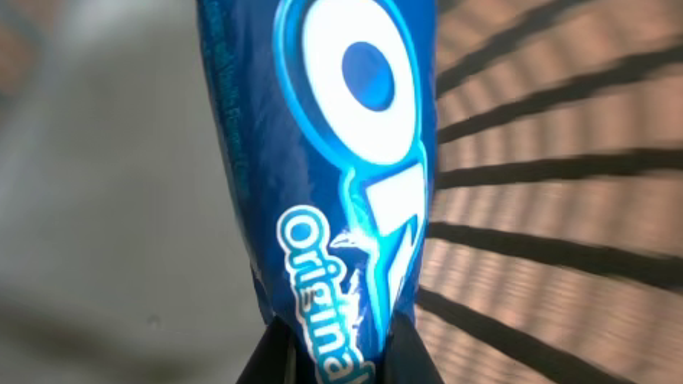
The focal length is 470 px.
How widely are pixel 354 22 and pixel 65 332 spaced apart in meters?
0.261

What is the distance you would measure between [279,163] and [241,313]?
221mm

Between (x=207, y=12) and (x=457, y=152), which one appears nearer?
(x=207, y=12)

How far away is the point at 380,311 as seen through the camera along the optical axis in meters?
0.074

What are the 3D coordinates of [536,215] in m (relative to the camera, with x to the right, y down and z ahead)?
(0.141, 0.017, 0.342)

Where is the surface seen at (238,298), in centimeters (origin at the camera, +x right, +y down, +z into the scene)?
(-6.0, 6.2, 27.8)

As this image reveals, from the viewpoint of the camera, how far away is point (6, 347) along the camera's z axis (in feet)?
0.841

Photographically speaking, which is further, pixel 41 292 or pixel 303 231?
pixel 41 292

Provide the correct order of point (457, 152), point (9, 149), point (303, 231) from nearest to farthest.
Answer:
point (303, 231) < point (9, 149) < point (457, 152)

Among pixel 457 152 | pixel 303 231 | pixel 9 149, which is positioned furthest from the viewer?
pixel 457 152

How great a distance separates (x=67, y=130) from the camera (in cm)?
26.8

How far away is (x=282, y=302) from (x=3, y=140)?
0.258m

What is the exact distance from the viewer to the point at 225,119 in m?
0.081

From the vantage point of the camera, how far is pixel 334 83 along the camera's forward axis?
3.15 inches

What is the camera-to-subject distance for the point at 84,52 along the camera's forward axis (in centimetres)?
26.9

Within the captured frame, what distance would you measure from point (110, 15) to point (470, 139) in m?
0.247

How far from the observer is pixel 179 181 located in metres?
0.273

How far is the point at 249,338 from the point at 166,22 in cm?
19.6

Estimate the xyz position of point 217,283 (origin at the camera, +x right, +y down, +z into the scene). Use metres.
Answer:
(-0.073, 0.054, 0.275)

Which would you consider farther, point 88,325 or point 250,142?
point 88,325

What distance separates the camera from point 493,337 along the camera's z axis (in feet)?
1.069

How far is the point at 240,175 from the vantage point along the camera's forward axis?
0.259 feet

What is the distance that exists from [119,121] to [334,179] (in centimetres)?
23.9
